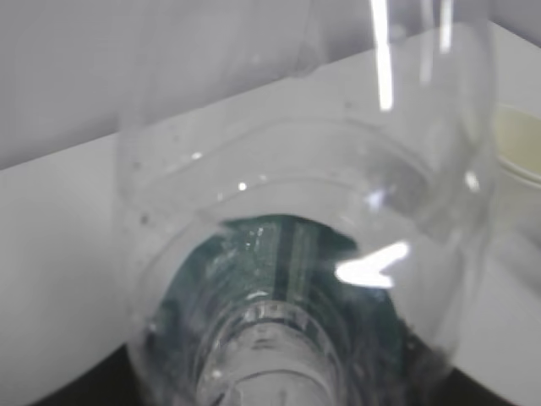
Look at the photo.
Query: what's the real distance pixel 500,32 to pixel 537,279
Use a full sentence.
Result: Between pixel 500,32 and pixel 537,279, the distance is 48.9 cm.
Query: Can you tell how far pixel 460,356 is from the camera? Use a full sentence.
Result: In this image, the depth of pixel 460,356 is roughly 25.2 cm.
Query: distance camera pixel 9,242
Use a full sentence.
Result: Pixel 9,242 lies at roughly 25.1 cm from the camera.
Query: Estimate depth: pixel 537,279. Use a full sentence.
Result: The camera is separated from pixel 537,279 by 30.7 cm.
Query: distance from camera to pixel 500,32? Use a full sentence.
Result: Pixel 500,32 sits 65.1 cm from the camera.
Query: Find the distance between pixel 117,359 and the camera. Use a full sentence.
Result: Seen from the camera, pixel 117,359 lies at a depth of 7.7 cm.
